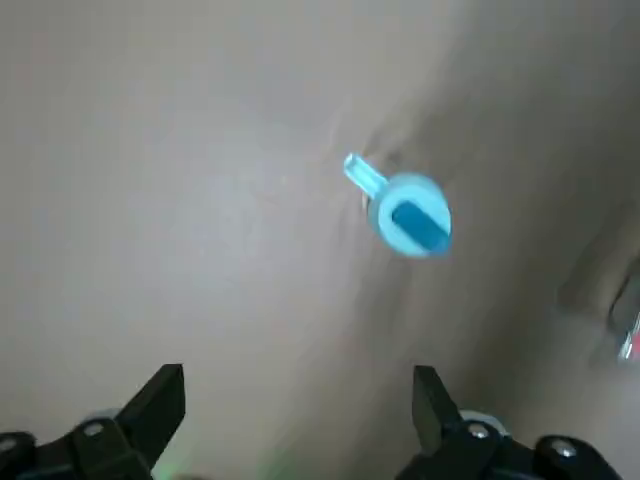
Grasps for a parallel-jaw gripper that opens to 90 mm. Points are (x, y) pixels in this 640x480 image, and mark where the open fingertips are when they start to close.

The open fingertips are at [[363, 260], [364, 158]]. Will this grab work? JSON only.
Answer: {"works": false, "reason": "slips"}

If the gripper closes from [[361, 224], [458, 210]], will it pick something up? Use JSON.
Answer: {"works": true}

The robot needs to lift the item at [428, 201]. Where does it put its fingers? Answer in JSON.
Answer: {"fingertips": [[375, 244], [446, 177]]}

